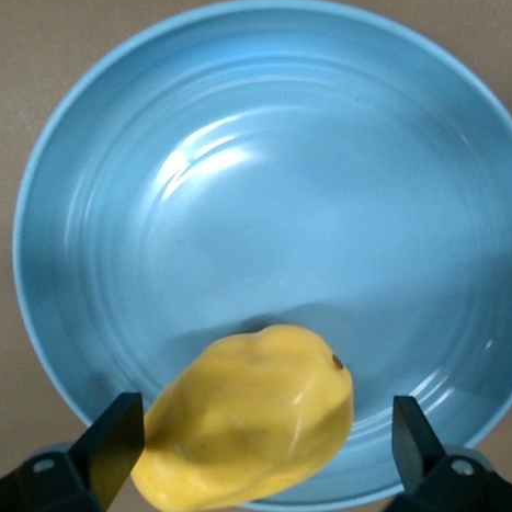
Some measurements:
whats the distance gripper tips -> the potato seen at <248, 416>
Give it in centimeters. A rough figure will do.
3 centimeters.

